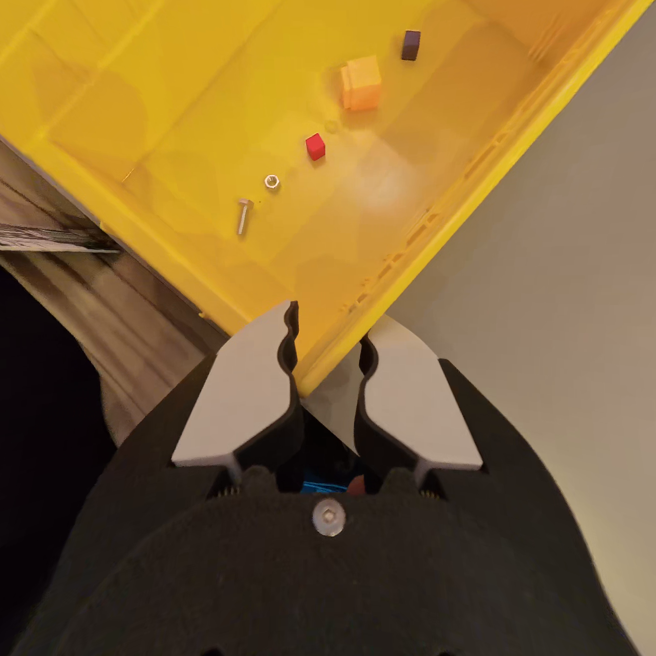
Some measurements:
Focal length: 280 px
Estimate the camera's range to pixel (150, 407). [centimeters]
approximately 22.0 centimeters
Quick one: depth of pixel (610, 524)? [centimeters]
approximately 18.4 centimeters
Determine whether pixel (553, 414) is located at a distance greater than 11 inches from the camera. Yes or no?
no
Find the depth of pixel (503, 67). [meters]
approximately 0.195 meters
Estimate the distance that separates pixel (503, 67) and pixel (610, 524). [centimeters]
approximately 32.3 centimeters
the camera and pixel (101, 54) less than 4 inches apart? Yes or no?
no
